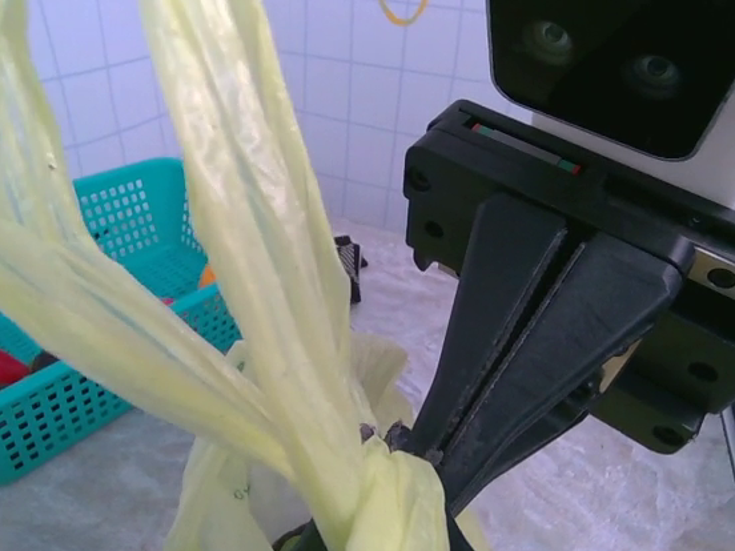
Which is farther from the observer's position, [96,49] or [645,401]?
[96,49]

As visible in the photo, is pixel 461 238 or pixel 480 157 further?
pixel 461 238

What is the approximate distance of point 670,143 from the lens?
0.097m

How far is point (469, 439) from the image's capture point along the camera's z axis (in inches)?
3.98

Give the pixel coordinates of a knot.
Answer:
[396,514]

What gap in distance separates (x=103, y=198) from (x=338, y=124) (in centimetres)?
34.2

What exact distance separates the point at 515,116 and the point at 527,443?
0.606 meters

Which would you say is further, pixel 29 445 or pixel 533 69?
pixel 29 445

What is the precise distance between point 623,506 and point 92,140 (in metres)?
0.687

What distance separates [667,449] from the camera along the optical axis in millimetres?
142

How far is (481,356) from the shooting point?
107mm

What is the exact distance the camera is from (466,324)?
0.110 meters

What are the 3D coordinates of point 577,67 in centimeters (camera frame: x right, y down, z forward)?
(3.8, -3.8, 9.4)

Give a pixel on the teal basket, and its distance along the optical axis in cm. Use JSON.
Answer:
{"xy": [56, 401], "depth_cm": 35.8}

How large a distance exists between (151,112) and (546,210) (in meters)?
0.726

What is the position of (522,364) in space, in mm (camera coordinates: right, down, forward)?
(31, 18, 104)

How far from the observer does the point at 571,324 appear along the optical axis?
105mm

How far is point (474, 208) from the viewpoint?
134 millimetres

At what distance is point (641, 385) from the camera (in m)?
0.141
